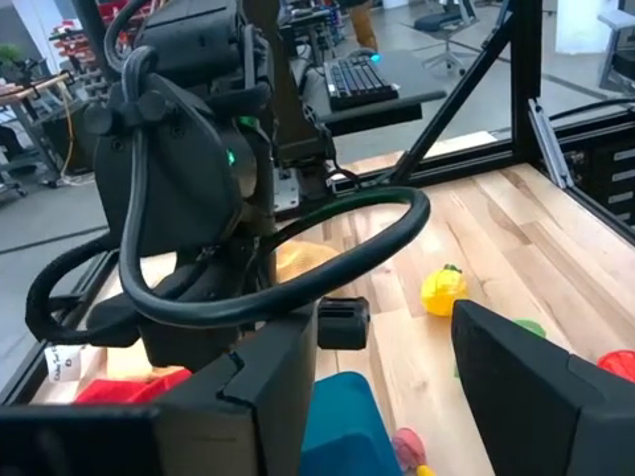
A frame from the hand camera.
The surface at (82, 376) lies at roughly 62.0 centimeters from the camera.
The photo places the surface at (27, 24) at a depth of 490.4 centimeters.
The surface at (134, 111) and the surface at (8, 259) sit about 422.8 centimeters from each other.
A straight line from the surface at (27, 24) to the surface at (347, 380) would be 604.7 centimeters long.
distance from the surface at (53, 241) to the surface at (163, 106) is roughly 425.0 centimeters
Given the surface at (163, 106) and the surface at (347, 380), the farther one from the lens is the surface at (347, 380).
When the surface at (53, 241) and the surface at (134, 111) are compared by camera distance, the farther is the surface at (53, 241).
